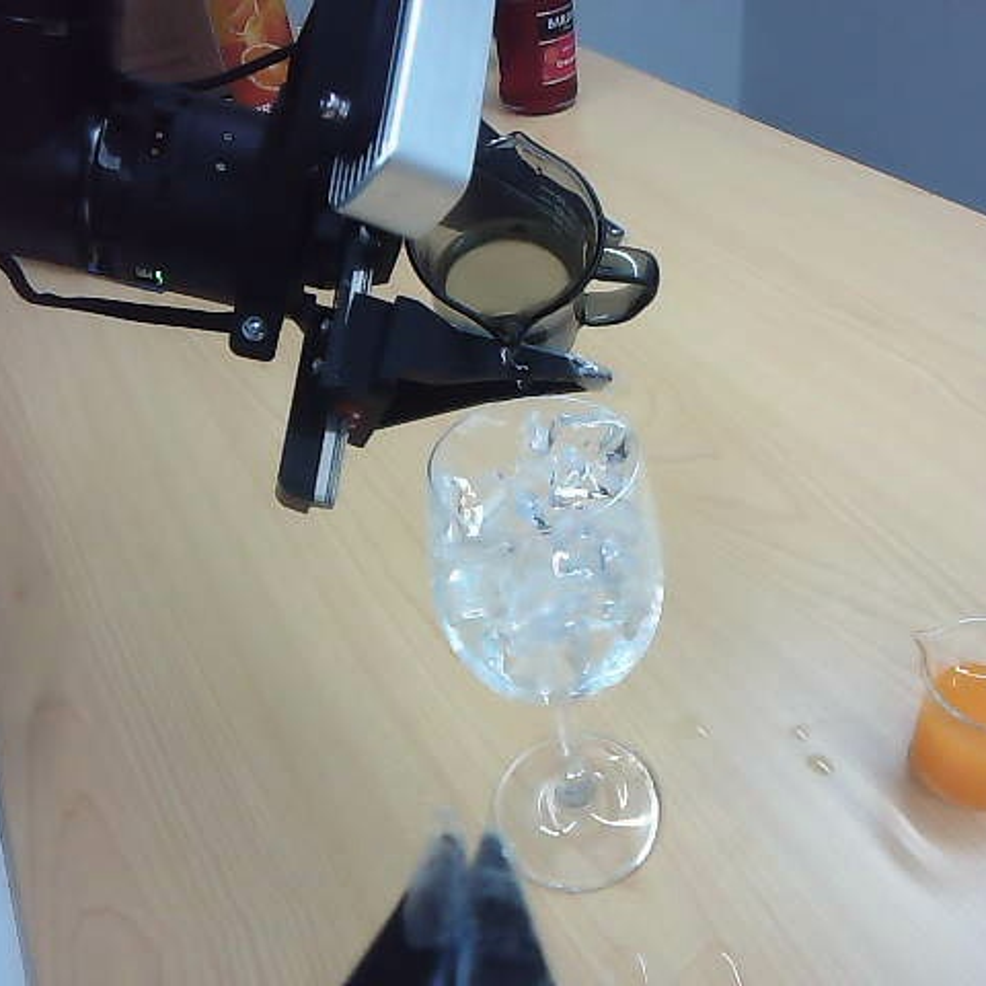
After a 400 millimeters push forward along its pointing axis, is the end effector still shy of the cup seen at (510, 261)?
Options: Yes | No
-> No
